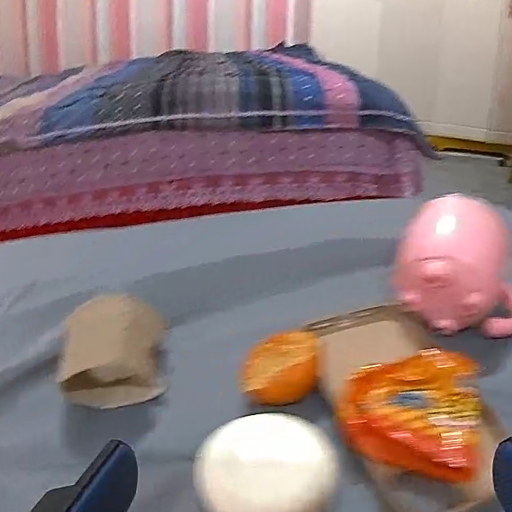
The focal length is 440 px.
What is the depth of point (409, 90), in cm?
226.0
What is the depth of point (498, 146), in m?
2.524
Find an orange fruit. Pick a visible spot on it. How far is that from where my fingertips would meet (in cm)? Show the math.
Where the fingertips would meet: at (311, 436), depth ≈ 13.1 cm
Orange fruit: at (279, 367), depth ≈ 21.5 cm
Forward = object depth - fingertip depth = 21.5 - 13.1 = 8.4 cm
Right of the fingertips ≈ -1.6 cm
Down from the fingertips ≈ -1.3 cm
Straight-line distance = √(forward² + right² + down²) = √(8.4² + (-1.6)² + (-1.3)²) = 8.6 cm
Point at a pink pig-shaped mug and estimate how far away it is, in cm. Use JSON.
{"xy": [455, 264], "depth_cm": 24.4}
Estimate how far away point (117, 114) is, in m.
0.922
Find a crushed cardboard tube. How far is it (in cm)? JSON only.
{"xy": [110, 353], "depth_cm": 19.8}
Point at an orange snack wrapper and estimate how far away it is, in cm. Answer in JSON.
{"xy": [412, 413], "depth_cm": 19.4}
